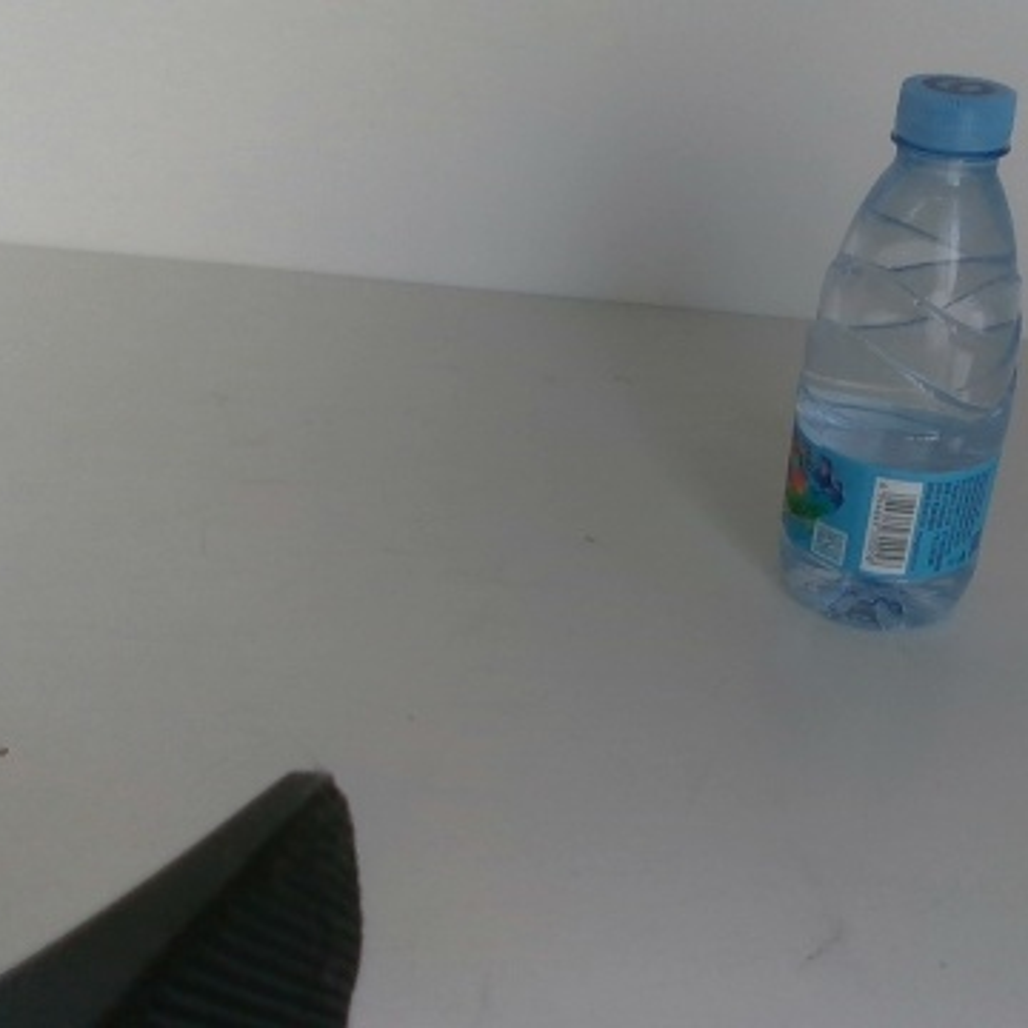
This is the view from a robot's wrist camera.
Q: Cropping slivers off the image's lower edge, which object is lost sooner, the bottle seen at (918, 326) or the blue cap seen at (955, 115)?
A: the bottle
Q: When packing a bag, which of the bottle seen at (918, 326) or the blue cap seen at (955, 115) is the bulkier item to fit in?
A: the bottle
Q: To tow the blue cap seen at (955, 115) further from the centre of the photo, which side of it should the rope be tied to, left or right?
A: right
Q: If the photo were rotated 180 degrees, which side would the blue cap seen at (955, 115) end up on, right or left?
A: left
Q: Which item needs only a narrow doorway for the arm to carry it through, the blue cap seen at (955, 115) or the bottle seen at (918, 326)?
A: the blue cap
